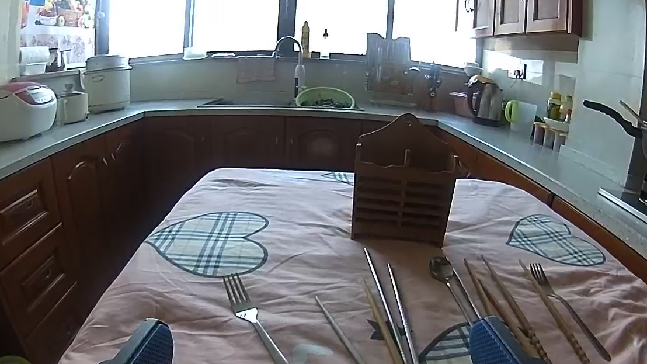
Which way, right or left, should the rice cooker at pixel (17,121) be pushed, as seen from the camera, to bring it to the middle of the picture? right
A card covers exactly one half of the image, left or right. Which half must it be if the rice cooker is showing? right
